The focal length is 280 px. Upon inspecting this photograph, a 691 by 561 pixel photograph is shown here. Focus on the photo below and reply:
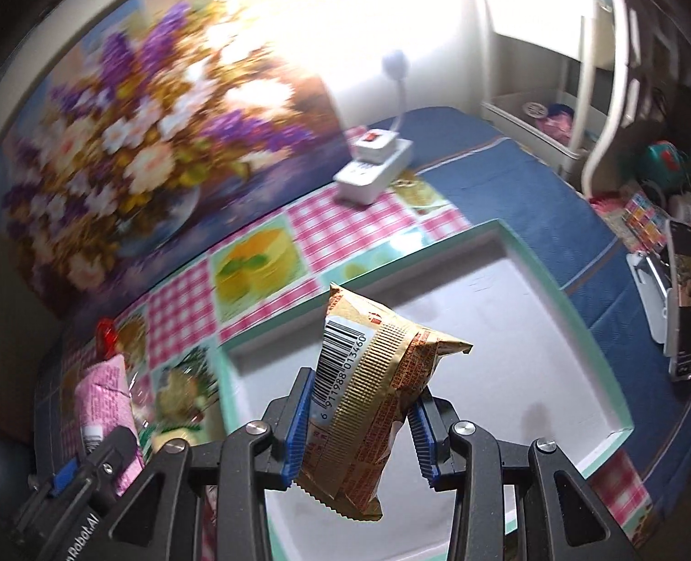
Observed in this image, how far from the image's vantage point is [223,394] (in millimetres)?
210

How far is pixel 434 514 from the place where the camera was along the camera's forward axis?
5.72 inches

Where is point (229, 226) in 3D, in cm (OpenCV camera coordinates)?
(-15.9, -7.6, 35.8)

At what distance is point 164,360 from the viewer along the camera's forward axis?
11.17 inches

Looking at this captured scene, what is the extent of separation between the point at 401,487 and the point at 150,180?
425 millimetres

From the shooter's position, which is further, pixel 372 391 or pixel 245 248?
pixel 245 248

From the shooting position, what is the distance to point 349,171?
1.065 ft

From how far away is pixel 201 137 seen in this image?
0.28 meters

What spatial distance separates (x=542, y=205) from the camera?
0.27m

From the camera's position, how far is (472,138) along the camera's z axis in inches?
14.29

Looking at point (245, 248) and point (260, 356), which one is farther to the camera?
point (245, 248)

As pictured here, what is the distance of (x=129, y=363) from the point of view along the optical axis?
29.9 centimetres

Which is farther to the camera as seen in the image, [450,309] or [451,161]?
[451,161]

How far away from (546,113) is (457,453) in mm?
642

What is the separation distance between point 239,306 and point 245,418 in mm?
124

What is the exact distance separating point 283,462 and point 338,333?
5.0 cm

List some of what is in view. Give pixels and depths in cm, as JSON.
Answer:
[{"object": "gold snack packet", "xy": [366, 404], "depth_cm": 8.7}, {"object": "white power strip", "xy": [375, 167], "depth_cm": 31.7}, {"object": "tray", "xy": [557, 327], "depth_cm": 19.2}]

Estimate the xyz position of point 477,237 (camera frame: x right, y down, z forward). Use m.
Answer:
(0.125, -0.043, 0.245)
